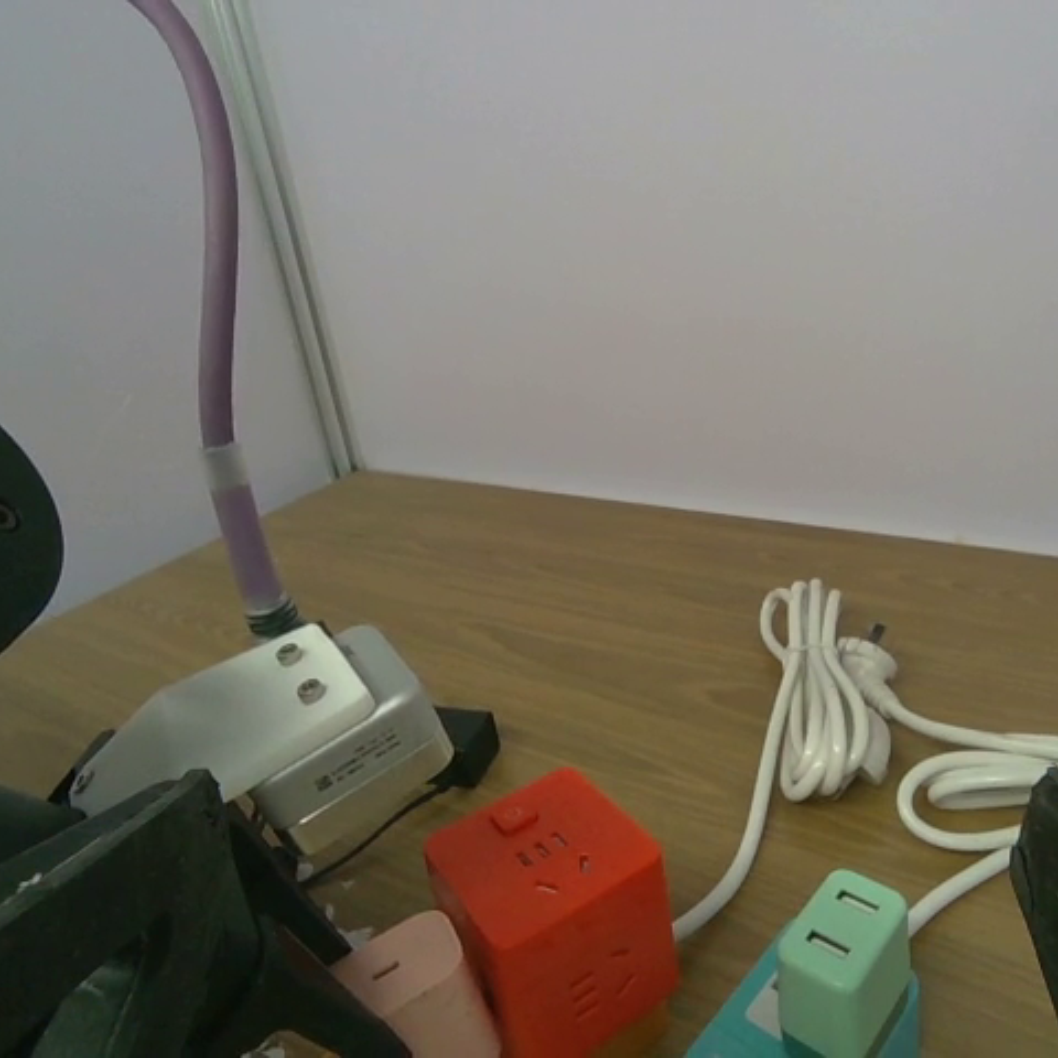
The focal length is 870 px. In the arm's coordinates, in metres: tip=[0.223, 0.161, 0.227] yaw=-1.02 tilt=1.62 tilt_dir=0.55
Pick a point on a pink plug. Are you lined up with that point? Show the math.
Pink plug: pixel (402, 997)
Going straight down, the gripper lands: below the image
Gap right in the image ≈ -0.077 m
Gap up in the image ≈ 0.088 m
Image right, in the arm's axes = (cos(yaw), sin(yaw)) = (cos(-1.02), sin(-1.02)) = (0.523, -0.852)
Image up, in the arm's axes = (-sin(yaw), cos(yaw)) = (0.852, 0.523)
Move = gap right · image right + gap up · image up = -0.077 · (0.523, -0.852) + 0.088 · (0.852, 0.523) = (0.035, 0.112) m
New position = tip + move = (0.223, 0.161) + (0.035, 0.112) = (0.258, 0.273) m
Length of the move = √(0.035² + 0.112²) = 0.117 m
Lined up (within 0.02 m)? 0.117 ≥ 0.02, so no
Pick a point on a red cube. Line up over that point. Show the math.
Red cube: pixel (567, 904)
Going straight down, the gripper lands: below the image
Gap right in the image ≈ -0.032 m
Gap up in the image ≈ 0.111 m
Image right, in the arm's axes = (cos(yaw), sin(yaw)) = (cos(-1.02), sin(-1.02)) = (0.523, -0.852)
Image up, in the arm's axes = (-sin(yaw), cos(yaw)) = (0.852, 0.523)
Move = gap right · image right + gap up · image up = -0.032 · (0.523, -0.852) + 0.111 · (0.852, 0.523) = (0.078, 0.085) m
New position = tip + move = (0.223, 0.161) + (0.078, 0.085) = (0.301, 0.246) m
Length of the move = √(0.078² + 0.085²) = 0.115 m
Lined up to begin with (within 0.02 m)? 0.115 ≥ 0.02, so no
